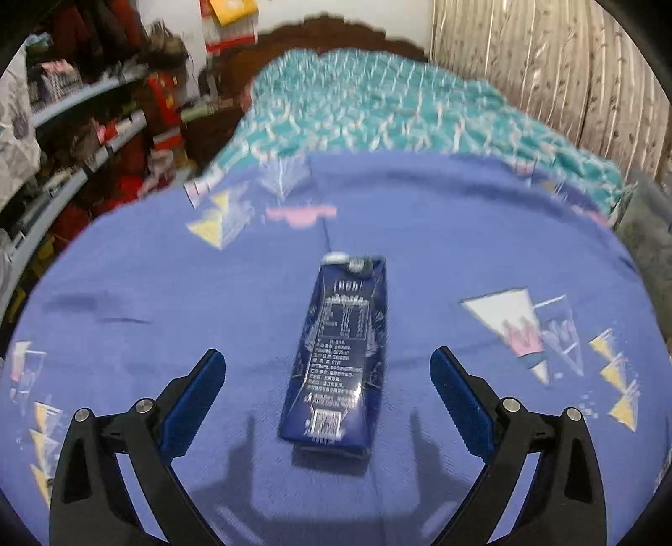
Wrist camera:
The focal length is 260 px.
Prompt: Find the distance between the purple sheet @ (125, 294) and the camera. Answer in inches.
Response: ~9 in.

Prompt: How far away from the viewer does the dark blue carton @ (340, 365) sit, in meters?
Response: ~0.13 m.

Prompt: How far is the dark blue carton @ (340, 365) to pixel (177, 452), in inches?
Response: ~4 in.

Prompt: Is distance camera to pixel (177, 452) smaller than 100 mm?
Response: Yes.

